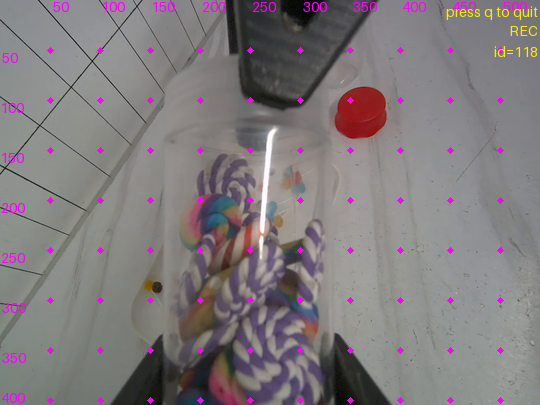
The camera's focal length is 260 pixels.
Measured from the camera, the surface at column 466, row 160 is 0.353 metres away.
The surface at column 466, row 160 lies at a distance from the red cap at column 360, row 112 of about 0.139 metres.
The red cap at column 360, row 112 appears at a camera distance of 0.377 metres.
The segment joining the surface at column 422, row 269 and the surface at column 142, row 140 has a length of 0.488 metres.
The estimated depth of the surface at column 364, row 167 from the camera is 0.376 metres.
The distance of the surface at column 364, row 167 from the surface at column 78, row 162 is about 0.486 metres.
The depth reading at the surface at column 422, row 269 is 0.314 metres.
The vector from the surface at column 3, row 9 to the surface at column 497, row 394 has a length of 0.689 metres.
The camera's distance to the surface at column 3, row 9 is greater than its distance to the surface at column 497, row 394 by 0.050 metres.
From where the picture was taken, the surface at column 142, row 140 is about 0.490 metres away.
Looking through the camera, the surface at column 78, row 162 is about 0.449 metres away.
